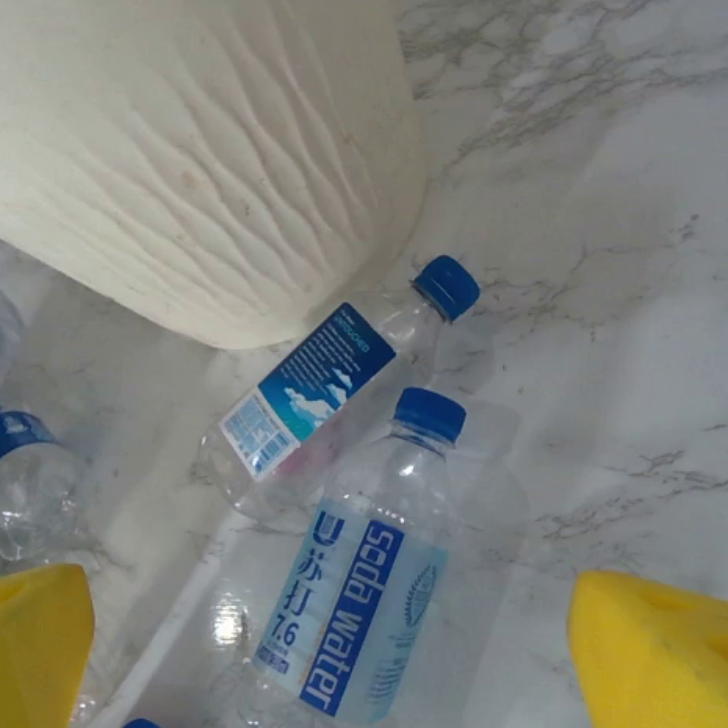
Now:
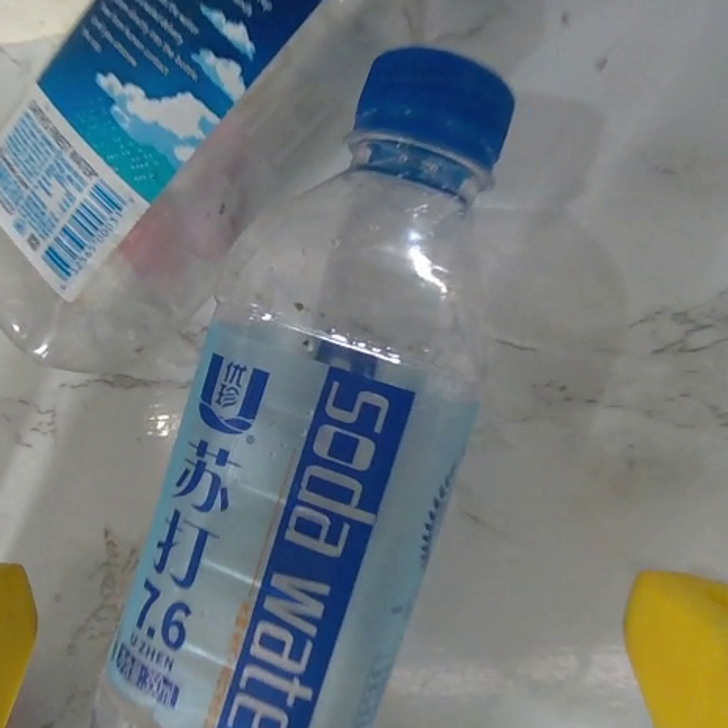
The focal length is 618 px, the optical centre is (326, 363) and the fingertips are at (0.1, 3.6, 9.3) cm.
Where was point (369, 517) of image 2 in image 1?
[381, 586]
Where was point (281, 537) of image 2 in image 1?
[342, 593]
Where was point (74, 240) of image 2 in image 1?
[265, 455]
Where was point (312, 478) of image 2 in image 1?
[358, 567]
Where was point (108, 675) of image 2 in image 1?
[254, 660]
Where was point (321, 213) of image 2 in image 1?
[376, 453]
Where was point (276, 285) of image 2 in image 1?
[352, 483]
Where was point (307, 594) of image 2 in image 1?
[351, 620]
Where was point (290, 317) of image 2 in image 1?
[355, 497]
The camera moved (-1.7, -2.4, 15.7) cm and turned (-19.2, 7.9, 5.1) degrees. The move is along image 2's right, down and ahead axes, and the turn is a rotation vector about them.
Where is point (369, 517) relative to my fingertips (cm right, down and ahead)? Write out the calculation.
In image 1: (381, 586)
Lens distortion: small
With the camera's turn undone = (381, 586) rotated by (19.2, -7.9, -5.1) degrees = (304, 368)
Shift in y = 368 - 517 = -149 px
Pixels from centre = 368 - 363 = 5 px
Depth = (focal length * move down - pixels from centre * move ahead) / shift = (618 * (-2.4) - 5 * 15.7) / (-149) = (-1483.2 - 78.5) / (-149) = -1561.7 / (-149) = 10.5 cm
Right of the camera = (x - centre x) * depth / focal length = (369 - 326) * 10.5 / 618 = 0.7 cm
Down from the camera = (y - centre y) * depth / focal length = (517 - 363) * 10.5 / 618 = 2.6 cm
From the fingertips = (right, down, depth) - fingertips = (0.7, 2.6, 10.5) - (0.1, 3.6, 9.3) = (0.6, -1.0, 1.2) cm
Would closing now pinch that exact spot? maybe
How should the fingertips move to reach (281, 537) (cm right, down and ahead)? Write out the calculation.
In image 1: (342, 593)
Lens distortion: small
With the camera's turn undone = (342, 593) rotated by (19.2, -7.9, -5.1) degrees = (268, 378)
Shift in y = 378 - 537 = -159 px
Pixels from centre = 378 - 363 = 15 px
Depth = (focal length * move down - pixels from centre * move ahead) / shift = (618 * (-2.4) - 15 * 15.7) / (-159) = (-1483.2 - 235.5) / (-159) = -1718.7 / (-159) = 10.8 cm
Right of the camera = (x - centre x) * depth / focal length = (281 - 326) * 10.8 / 618 = -0.8 cm
Down from the camera = (y - centre y) * depth / focal length = (537 - 363) * 10.8 / 618 = 3.0 cm
From the fingertips = (right, down, depth) - fingertips = (-0.8, 3.0, 10.8) - (0.1, 3.6, 9.3) = (-0.9, -0.6, 1.5) cm
Would closing now pinch that exact spot? no
